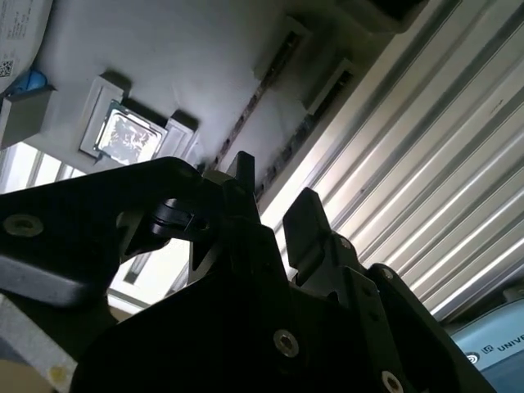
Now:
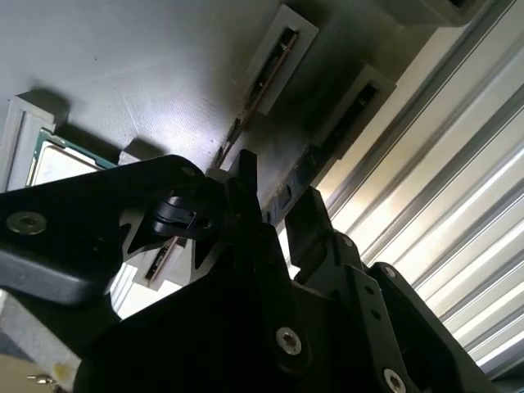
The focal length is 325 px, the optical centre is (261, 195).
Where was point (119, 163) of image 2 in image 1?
[166, 127]
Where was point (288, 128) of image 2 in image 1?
[290, 104]
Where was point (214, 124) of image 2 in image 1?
[236, 100]
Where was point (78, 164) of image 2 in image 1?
[136, 127]
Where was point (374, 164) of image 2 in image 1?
[353, 134]
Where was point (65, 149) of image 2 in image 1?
[128, 115]
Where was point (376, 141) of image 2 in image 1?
[354, 116]
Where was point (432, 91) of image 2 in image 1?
[395, 79]
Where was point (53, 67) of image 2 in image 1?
[123, 56]
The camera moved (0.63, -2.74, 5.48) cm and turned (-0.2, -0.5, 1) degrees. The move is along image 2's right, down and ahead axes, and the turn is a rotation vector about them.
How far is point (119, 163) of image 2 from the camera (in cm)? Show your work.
Match in image 1: (166, 127)
Lens distortion: small
Without the rotation = (166, 127) rotated by (0.2, 0.5, -1) degrees = (168, 128)
Shift in x = 168 - 119 = 49 px
Pixels from centre = 168 - 261 = -93 px
Depth = (focal length * move right - pixels from centre * move ahead) / shift = (325 * 0.63 - (-93) * 5.48) / 49 = (204.75 - (-509.64)) / 49 = 714.39 / 49 = 14.6 cm
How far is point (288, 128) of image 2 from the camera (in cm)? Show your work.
Match in image 1: (290, 104)
Lens distortion: small
Without the rotation = (290, 104) rotated by (0.2, 0.5, -1) degrees = (291, 102)
Shift in y = 102 - 128 = -26 px
Pixels from centre = 102 - 195 = -93 px
Depth = (focal length * move down - pixels from centre * move ahead) / shift = (325 * (-2.74) - (-93) * 5.48) / (-26) = (-890.5 - (-509.64)) / (-26) = -380.86 / (-26) = 14.6 cm
